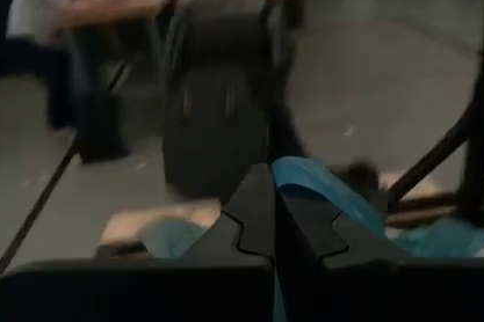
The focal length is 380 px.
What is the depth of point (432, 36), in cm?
402.5
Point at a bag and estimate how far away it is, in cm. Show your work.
Location: (214, 141)
Endpoints: (165, 132), (267, 132)
Size in the image = 267 - 165 = 102 px
True size ≈ 5.6 cm
Distance = focal length · true size / size in the image = 380 · 5.6 / 102 = 20.9 cm
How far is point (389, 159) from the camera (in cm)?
226.8
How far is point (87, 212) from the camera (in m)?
2.19
